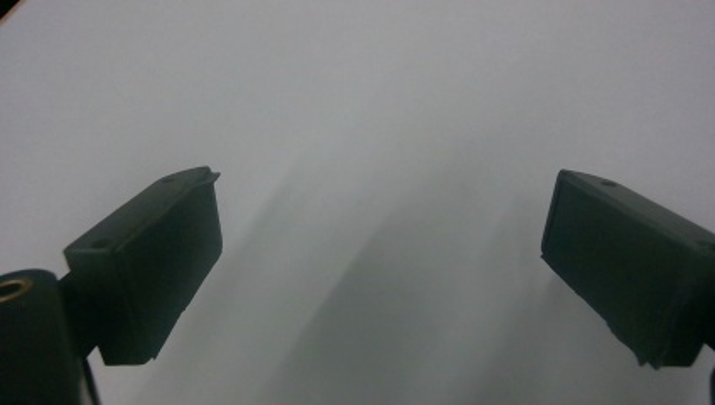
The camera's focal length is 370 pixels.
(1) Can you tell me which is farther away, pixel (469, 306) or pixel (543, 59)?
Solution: pixel (543, 59)
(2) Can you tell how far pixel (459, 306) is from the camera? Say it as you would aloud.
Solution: twelve centimetres
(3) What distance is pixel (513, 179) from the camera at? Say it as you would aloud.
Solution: thirteen centimetres
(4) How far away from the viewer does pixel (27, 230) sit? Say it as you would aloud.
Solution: nineteen centimetres
